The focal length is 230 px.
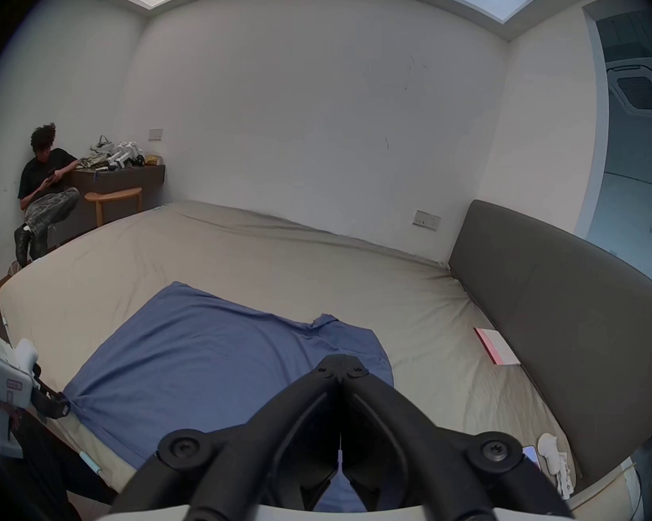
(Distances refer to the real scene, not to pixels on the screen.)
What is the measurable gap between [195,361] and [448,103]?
1.706 metres

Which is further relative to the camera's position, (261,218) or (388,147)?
(261,218)

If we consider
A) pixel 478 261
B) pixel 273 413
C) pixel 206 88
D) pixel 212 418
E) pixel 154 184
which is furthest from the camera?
pixel 154 184

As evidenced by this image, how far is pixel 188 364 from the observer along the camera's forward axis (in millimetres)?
401

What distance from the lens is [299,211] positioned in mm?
1432

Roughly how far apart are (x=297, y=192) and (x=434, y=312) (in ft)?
3.472

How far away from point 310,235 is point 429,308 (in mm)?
769

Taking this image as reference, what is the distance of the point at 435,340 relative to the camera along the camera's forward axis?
65.8cm

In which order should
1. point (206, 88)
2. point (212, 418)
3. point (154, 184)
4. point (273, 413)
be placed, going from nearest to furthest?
point (273, 413), point (212, 418), point (206, 88), point (154, 184)

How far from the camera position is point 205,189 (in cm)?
144.8

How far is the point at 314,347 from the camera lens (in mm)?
541

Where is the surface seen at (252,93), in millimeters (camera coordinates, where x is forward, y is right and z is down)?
(1161, -501, -1085)

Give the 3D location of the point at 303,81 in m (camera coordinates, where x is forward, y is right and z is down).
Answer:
(1.109, -0.164, -1.106)

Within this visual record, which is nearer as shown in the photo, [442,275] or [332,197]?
[442,275]

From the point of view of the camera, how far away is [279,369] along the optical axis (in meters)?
0.458

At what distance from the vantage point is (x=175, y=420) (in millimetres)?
277

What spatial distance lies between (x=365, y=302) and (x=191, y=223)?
1007 mm

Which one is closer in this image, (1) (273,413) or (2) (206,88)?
(1) (273,413)

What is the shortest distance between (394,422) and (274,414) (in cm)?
3.9

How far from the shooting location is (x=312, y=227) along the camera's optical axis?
146.1 centimetres

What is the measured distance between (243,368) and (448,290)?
1.023 meters

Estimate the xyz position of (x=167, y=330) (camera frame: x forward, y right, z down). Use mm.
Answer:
(460, -400, 172)

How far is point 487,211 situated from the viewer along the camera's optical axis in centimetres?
101.7
